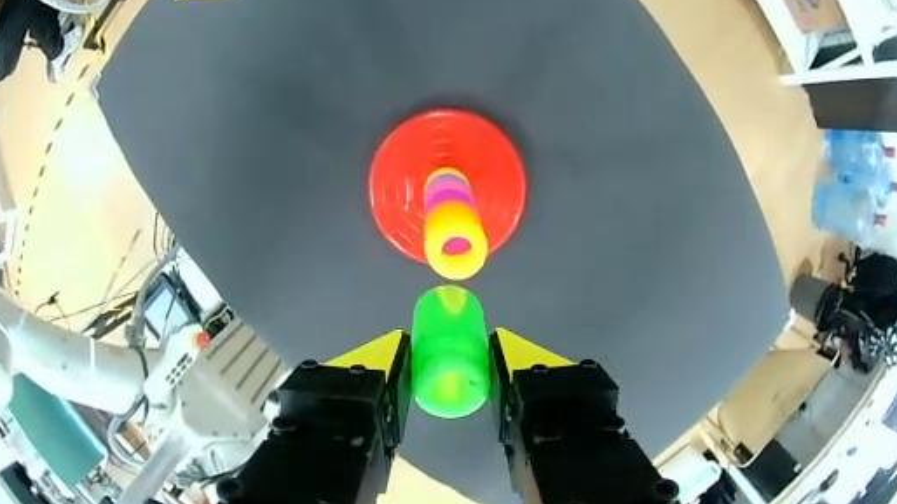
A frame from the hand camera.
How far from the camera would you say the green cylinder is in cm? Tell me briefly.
Depth: 10.0 cm.
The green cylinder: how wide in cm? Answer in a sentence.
I'd put it at 2.4 cm.
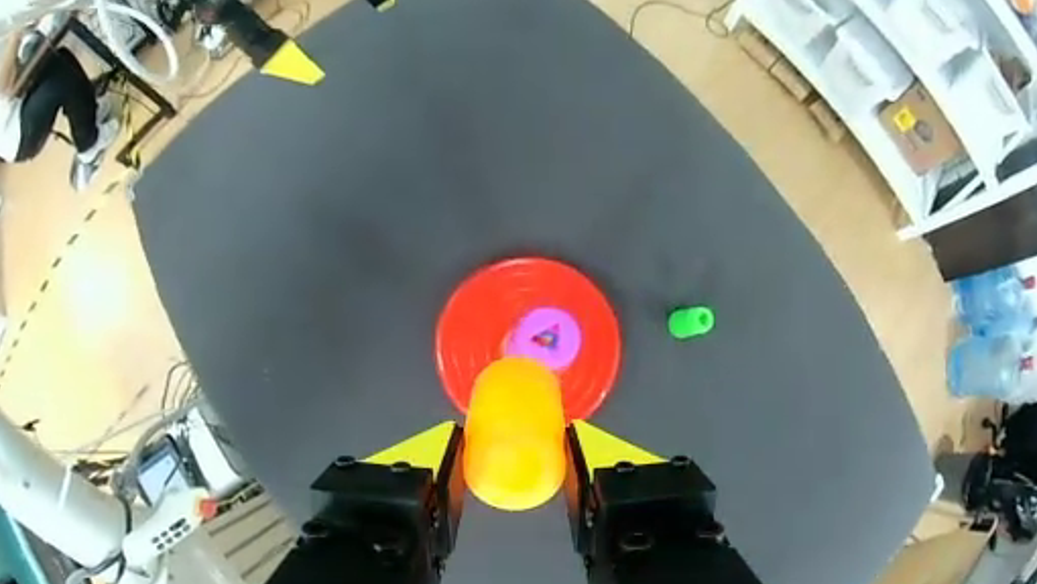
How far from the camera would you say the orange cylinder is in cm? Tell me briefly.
Depth: 10.2 cm.
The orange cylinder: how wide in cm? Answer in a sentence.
I'd put it at 2.6 cm.
